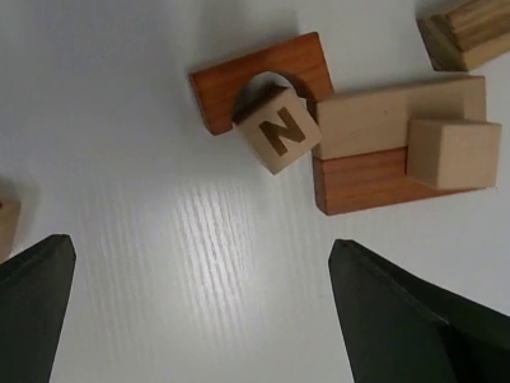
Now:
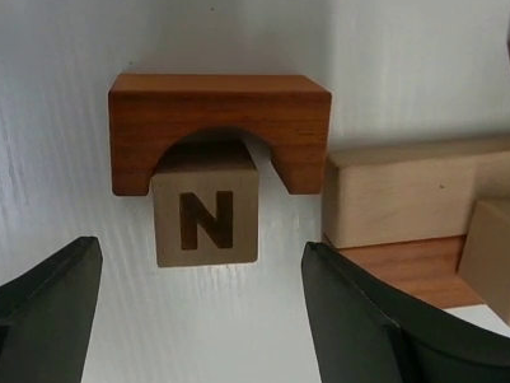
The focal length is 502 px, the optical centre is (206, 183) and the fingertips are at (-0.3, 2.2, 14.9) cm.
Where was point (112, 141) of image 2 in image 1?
[200, 103]
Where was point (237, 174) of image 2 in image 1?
[284, 96]
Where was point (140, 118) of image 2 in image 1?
[214, 83]
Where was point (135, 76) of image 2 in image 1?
[201, 61]
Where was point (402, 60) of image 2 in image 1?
[350, 36]
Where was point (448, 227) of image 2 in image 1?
[395, 141]
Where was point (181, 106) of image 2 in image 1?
[234, 65]
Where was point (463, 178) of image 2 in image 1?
[399, 106]
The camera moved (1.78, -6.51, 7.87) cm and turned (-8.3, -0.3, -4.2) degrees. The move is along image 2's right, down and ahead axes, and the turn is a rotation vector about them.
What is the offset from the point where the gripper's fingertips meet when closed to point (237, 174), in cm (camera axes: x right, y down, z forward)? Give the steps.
Match in image 1: (284, 96)
Lens distortion: small
Corrected for the turn = (284, 96) rotated by (8.3, 0.3, 4.2) degrees = (299, 25)
Parallax in y = 25 − 174 = -149 px
Pixels from centre = 25 − 183 = -158 px
Depth = (focal length × move down − pixels from centre × move ahead) ÷ parallax = (502 × (-6.51) − (-158) × 7.87) ÷ (-149) = (-3268.02 − (-1243.46)) ÷ (-149) = -2024.56 ÷ (-149) = 13.6 cm
Right of the camera = (x − centre x) × depth ÷ focal length = (237 − 206) × 13.6 ÷ 502 = 0.8 cm
Down from the camera = (y − centre y) × depth ÷ focal length = (174 − 183) × 13.6 ÷ 502 = -0.2 cm
From the fingertips = (right, down, depth) − fingertips = (0.8, -0.2, 13.6) − (-0.3, 2.2, 14.9) = (1.1, -2.4, -1.3) cm
Between the fingers? no
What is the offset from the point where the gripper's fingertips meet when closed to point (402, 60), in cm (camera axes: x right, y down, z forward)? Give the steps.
Match in image 1: (350, 36)
Lens distortion: small
Corrected for the turn = (350, 36) rotated by (8.3, 0.3, 4.2) degrees = (374, -35)
Parallax in y = -35 − 60 = -95 px
Pixels from centre = -35 − 183 = -218 px
Depth = (focal length × move down − pixels from centre × move ahead) ÷ parallax = (502 × (-6.51) − (-218) × 7.87) ÷ (-95) = (-3268.02 − (-1715.66)) ÷ (-95) = -1552.36 ÷ (-95) = 16.3 cm
Right of the camera = (x − centre x) × depth ÷ focal length = (402 − 206) × 16.3 ÷ 502 = 6.4 cm
Down from the camera = (y − centre y) × depth ÷ focal length = (60 − 183) × 16.3 ÷ 502 = -4.0 cm
From the fingertips = (right, down, depth) − fingertips = (6.4, -4.0, 16.3) − (-0.3, 2.2, 14.9) = (6.7, -6.2, 1.4) cm
Between the fingers? no
